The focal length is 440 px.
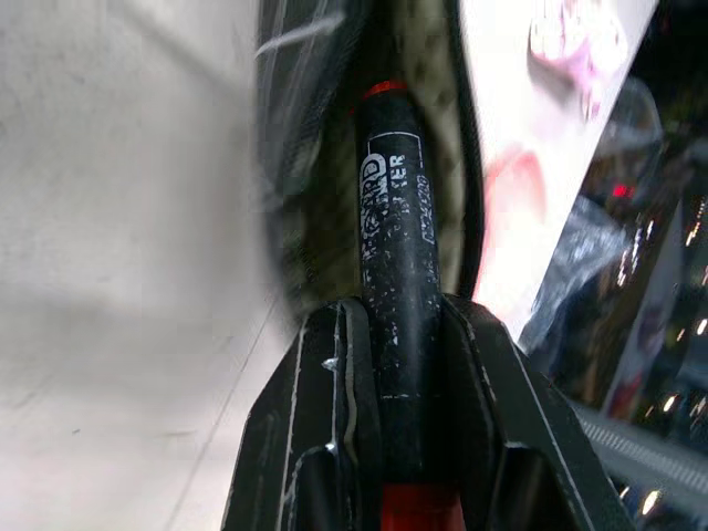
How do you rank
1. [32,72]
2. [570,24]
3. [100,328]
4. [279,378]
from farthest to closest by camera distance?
[570,24], [100,328], [32,72], [279,378]

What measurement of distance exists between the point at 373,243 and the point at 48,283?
0.14 meters

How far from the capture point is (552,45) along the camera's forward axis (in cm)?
36.3

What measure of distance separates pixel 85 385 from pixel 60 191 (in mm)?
83

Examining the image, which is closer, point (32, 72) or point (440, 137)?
point (440, 137)

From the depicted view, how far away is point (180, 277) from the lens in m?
0.20

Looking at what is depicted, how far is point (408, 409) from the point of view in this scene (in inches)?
3.13

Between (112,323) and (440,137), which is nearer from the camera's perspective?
(440,137)

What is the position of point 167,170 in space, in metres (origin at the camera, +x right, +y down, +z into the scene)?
(-0.078, -0.041, 0.187)

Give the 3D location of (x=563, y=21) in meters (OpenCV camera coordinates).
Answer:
(0.179, -0.204, 0.359)

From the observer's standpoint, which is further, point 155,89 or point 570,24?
point 570,24

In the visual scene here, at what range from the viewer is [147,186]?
0.599 ft

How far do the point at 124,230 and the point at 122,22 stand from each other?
7.9 centimetres

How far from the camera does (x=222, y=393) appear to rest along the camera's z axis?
241 mm

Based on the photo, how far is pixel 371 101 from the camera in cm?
11.0

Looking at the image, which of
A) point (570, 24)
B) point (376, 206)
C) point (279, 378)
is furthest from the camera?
point (570, 24)

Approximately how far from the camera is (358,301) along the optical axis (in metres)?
0.10

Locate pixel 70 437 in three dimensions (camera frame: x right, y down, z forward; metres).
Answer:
(-0.120, 0.074, 0.187)

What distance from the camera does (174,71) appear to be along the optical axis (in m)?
0.18

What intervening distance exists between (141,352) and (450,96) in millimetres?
173

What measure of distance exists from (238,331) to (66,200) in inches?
4.17

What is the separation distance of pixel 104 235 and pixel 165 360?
68 mm

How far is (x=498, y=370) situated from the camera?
0.218ft
